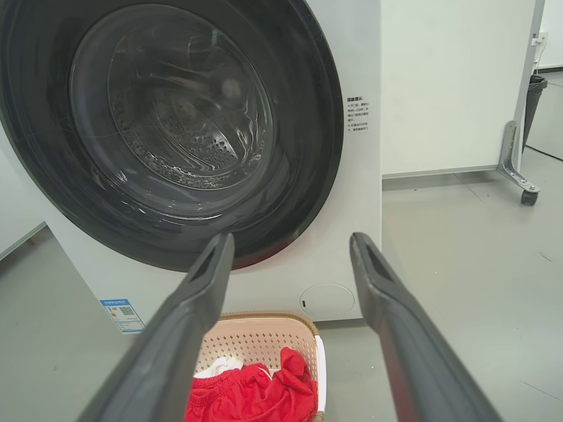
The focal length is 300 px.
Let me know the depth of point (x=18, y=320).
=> 86.3 cm
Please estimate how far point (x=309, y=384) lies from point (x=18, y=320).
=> 90.3 cm
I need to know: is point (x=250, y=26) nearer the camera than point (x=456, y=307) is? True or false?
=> True
